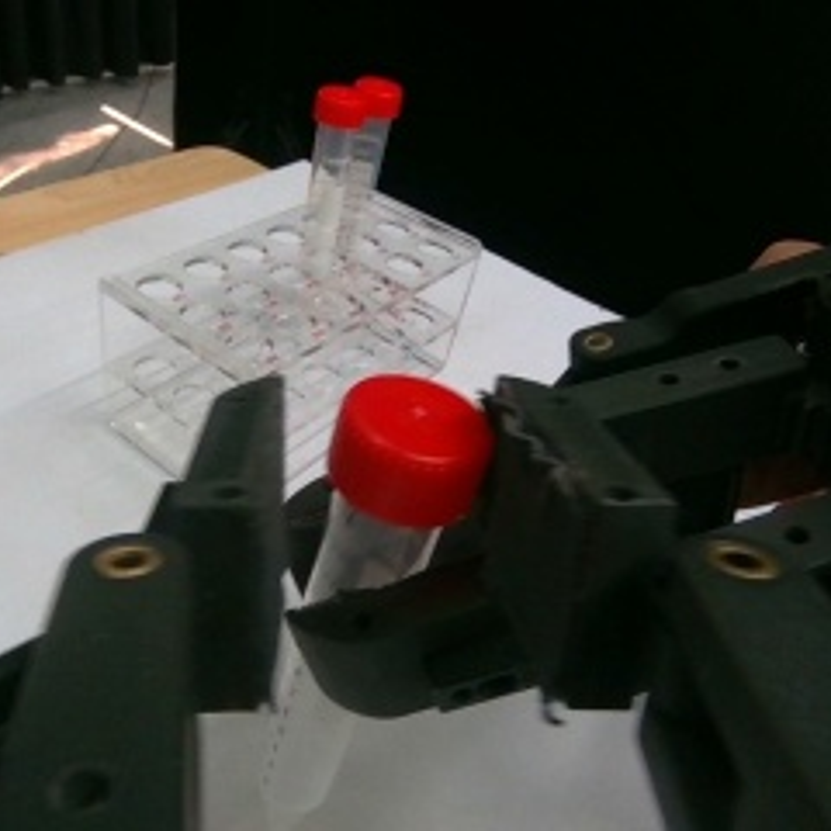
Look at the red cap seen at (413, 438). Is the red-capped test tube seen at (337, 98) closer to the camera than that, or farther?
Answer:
farther
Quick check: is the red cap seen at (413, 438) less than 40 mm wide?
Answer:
yes
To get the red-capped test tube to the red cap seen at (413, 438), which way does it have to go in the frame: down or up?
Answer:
down
